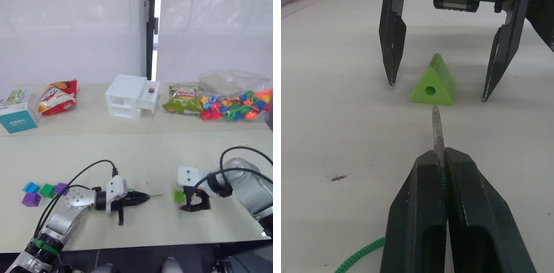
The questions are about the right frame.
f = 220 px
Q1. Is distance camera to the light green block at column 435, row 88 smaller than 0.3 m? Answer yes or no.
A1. yes

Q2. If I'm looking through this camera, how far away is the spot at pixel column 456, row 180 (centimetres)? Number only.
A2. 7

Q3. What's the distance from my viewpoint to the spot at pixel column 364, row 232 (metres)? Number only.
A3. 0.10

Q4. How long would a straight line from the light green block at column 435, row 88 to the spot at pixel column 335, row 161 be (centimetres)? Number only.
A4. 9

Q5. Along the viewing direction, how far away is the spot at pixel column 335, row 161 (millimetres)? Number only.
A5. 134

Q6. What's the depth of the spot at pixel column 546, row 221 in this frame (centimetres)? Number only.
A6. 10

